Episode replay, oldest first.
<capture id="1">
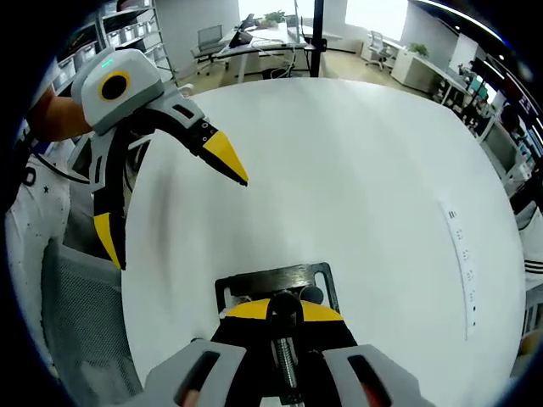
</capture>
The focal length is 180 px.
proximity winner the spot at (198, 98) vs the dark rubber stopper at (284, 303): The dark rubber stopper at (284, 303)
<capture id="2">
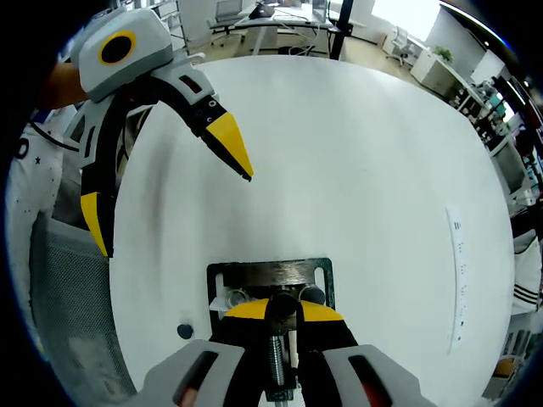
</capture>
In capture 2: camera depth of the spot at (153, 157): 23.2 centimetres
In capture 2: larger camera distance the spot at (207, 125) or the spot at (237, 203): The spot at (237, 203)
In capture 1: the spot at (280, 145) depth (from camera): 28.5 centimetres
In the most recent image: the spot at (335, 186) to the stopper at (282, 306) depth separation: 11.6 centimetres
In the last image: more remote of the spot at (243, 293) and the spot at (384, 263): The spot at (384, 263)
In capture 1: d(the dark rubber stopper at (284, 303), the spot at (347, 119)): 35.7 centimetres
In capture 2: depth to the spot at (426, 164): 24.6 centimetres
